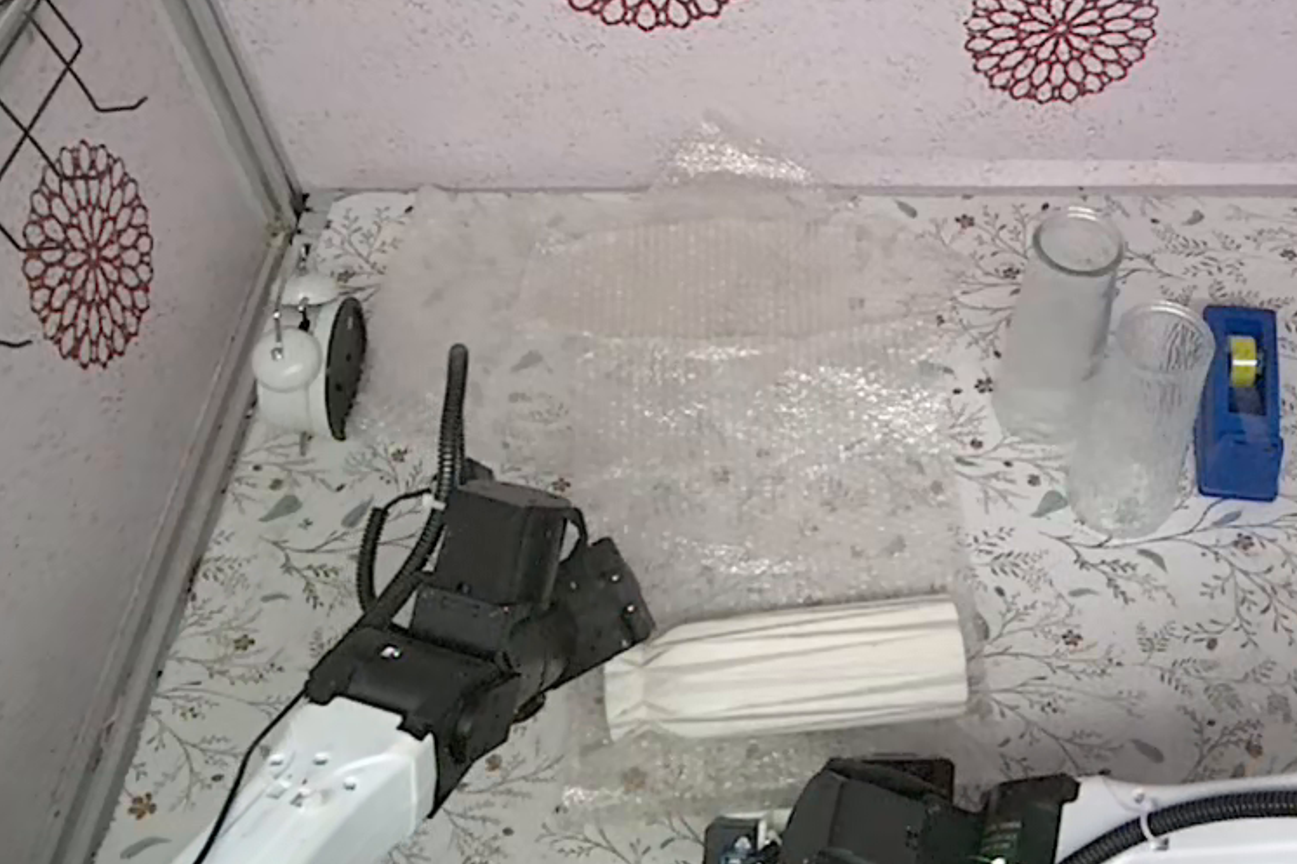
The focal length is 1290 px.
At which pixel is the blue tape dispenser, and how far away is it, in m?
(1238, 445), 0.981 m
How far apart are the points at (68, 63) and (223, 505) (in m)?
0.362
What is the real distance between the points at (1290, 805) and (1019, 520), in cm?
50.6
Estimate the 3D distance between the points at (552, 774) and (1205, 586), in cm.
49.6
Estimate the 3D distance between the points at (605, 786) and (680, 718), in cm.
7.8
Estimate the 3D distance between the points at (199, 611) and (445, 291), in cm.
33.8
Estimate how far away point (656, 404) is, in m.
1.048
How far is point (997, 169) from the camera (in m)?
1.273
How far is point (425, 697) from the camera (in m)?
0.585
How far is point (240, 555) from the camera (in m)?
0.996
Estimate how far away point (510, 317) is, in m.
1.149
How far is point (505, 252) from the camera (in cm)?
119.2
